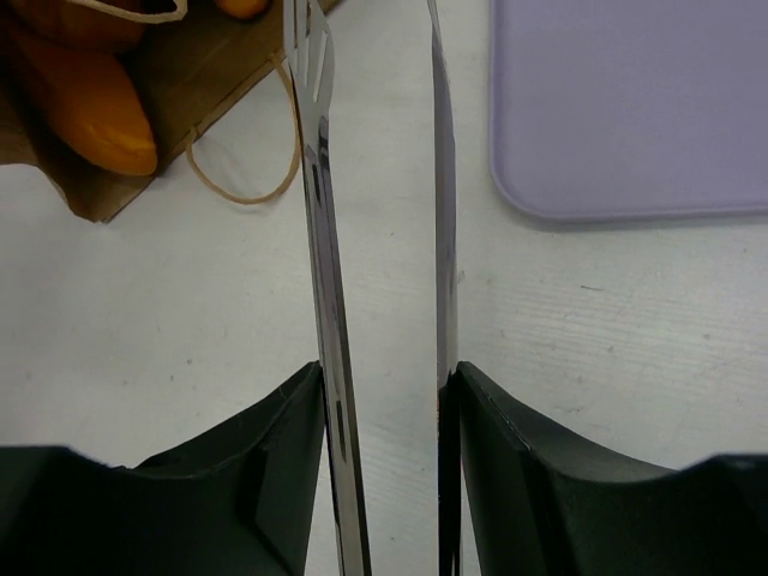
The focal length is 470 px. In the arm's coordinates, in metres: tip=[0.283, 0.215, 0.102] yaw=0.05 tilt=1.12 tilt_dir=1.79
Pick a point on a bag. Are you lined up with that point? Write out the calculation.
Bag: at (180, 84)
Going straight down, the gripper lands at: (449, 369)
Gap right in the image ≈ -0.182 m
Gap up in the image ≈ 0.196 m
Image right, in the arm's axes = (cos(yaw), sin(yaw)) = (cos(0.05), sin(0.05)) = (0.999, 0.050)
Image up, in the arm's axes = (-sin(yaw), cos(yaw)) = (-0.050, 0.999)
Move = gap right × image right + gap up × image up = -0.182 × (0.999, 0.050) + 0.196 × (-0.050, 0.999) = (-0.192, 0.187) m
Target = tip + move = (0.283, 0.215) + (-0.192, 0.187) = (0.091, 0.402) m
Distance to move = √((-0.192)² + 0.187²) = 0.268 m
Lined up (within 0.02 m)? 0.268 ≥ 0.02, so no
